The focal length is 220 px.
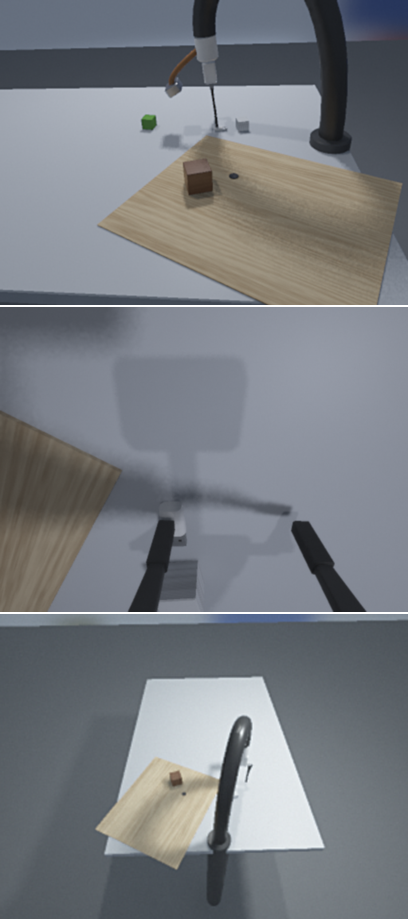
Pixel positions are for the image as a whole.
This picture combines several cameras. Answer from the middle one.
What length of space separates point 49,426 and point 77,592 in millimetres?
154

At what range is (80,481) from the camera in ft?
0.396

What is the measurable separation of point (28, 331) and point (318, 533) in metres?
0.182

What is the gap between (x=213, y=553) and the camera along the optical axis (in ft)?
0.502

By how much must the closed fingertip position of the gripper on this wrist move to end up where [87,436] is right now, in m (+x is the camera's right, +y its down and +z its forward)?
(-0.075, -0.048, -0.012)

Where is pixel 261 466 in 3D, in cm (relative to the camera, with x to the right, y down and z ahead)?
(3.0, 0.4, 11.5)

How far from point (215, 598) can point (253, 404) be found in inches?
6.53

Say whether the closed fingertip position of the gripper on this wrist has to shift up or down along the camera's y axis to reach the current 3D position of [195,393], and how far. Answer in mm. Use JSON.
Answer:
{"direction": "up", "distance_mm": 66}

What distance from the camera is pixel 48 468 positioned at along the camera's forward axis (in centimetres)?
11.7

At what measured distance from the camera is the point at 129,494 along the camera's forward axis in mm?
128

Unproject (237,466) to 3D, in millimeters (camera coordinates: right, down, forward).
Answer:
(18, 4, 116)

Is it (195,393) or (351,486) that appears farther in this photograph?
(351,486)

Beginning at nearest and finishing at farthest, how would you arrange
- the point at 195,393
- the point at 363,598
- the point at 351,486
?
the point at 195,393 < the point at 351,486 < the point at 363,598

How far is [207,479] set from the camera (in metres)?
0.121

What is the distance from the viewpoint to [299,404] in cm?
9.8

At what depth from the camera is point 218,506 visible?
130 mm

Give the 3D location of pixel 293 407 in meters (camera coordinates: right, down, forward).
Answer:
(0.041, -0.024, 0.099)

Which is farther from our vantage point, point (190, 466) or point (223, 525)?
point (223, 525)

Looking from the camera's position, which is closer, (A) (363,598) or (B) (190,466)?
(B) (190,466)

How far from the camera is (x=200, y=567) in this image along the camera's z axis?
0.161m

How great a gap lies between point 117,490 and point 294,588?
15.4 cm

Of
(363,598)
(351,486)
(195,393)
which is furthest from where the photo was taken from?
(363,598)

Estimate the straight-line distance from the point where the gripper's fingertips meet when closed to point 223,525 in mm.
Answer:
18

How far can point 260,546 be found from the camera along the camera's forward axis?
148 mm

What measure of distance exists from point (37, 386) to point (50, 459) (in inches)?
1.48

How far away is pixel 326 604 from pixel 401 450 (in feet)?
0.480

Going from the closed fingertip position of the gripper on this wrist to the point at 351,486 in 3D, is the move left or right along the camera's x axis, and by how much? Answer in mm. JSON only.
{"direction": "right", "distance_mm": 65}
